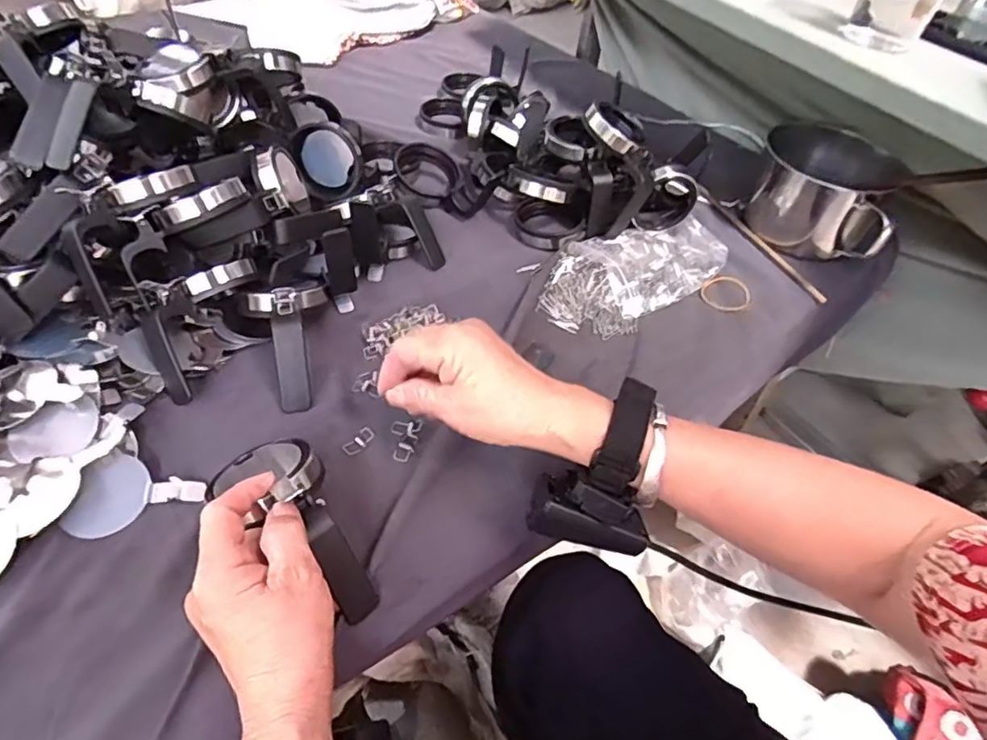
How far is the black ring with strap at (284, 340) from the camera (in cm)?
48.3
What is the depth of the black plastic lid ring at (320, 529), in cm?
37.5
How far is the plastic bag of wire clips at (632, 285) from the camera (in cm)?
59.4
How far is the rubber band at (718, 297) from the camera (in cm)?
60.1
